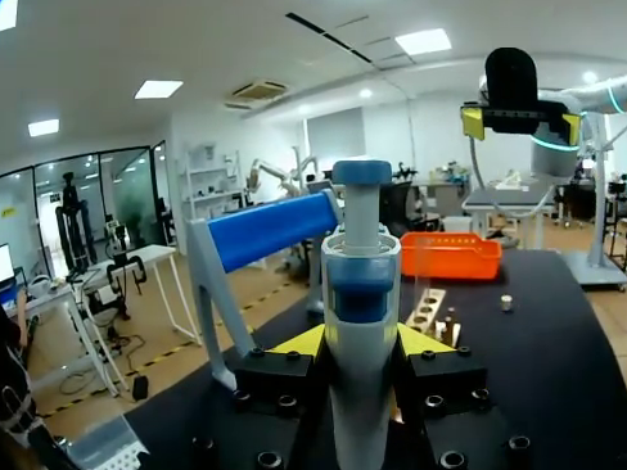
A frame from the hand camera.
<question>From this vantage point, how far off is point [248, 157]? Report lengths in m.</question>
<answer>5.55 metres from the camera.</answer>
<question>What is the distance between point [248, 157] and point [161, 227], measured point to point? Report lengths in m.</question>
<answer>Around 2.52 metres, point to point.</answer>
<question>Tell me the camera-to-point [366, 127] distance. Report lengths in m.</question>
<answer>I'd say 5.60 metres.</answer>
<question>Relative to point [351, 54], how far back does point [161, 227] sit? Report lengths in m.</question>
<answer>I'd say 2.50 metres.</answer>
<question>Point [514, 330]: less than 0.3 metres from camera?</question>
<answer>no</answer>
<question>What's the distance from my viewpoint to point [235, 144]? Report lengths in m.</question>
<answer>Close to 5.29 metres.</answer>
